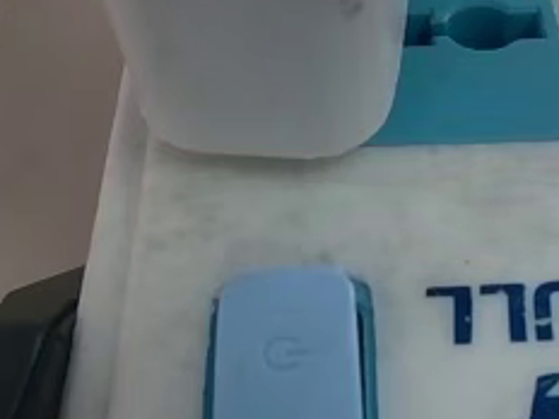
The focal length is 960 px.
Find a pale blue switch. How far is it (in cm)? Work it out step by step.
Location: (287, 396)
Opposite edges: (210, 382), (360, 382)
Apparent span = 360 - 210 = 150 px
Real span ~ 1.1 cm
Distance = focal length * real span / apparent span = 960 * 1.1 / 150 = 7.0 cm
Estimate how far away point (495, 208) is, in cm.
8.3
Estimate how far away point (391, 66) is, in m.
0.084
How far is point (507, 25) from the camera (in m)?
0.100
